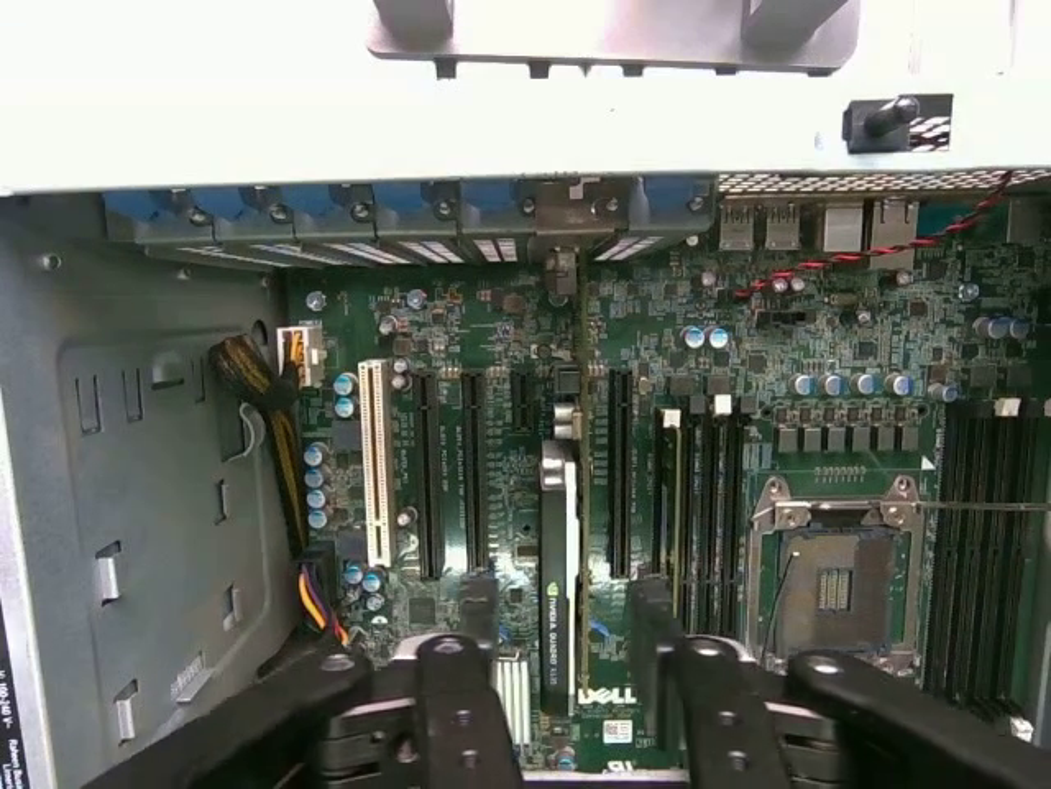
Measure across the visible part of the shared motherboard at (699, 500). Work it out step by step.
Actual span: about 31.7 cm
Edge pixels: (313, 532), (1038, 473)
Span in pixels = sqrt((1038 - 313)^2 + (532 - 473)^2) = 727 px
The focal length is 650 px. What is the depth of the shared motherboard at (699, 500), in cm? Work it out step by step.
Depth = focal length * actual span / span in pixels = 650 * 31.7 / 727 = 28.3 cm
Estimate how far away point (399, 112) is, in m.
0.114
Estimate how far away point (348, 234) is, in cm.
16.0
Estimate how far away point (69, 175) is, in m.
0.116
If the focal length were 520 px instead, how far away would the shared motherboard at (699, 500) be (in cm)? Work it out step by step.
Depth = focal length * actual span / span in pixels = 520 * 31.7 / 727 = 22.7 cm
